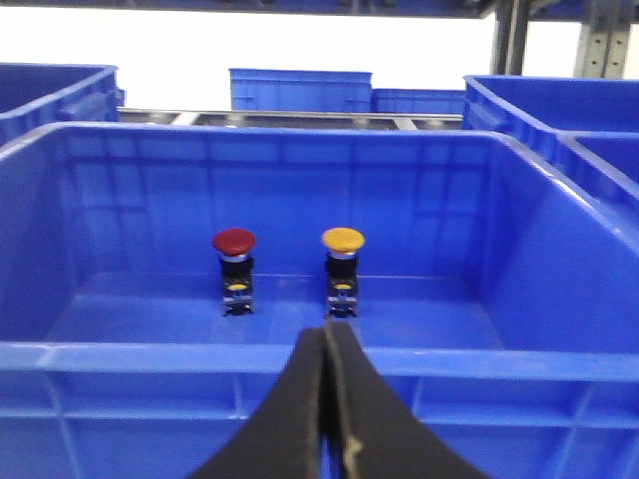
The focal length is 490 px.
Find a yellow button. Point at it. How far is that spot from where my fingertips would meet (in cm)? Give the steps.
Where the fingertips would meet: at (326, 362), depth ≈ 11.7 cm
Yellow button: at (342, 239), depth ≈ 42.7 cm
Forward = object depth − fingertip depth = 42.7 − 11.7 = 31.0 cm
Right of the fingertips ≈ 1.6 cm
Down from the fingertips ≈ -2.2 cm
Straight-line distance = √(forward² + right² + down²) = √(31.0² + 1.6² + (-2.2)²) = 31.1 cm
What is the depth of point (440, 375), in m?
0.17
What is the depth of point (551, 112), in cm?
71.8
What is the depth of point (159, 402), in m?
0.19
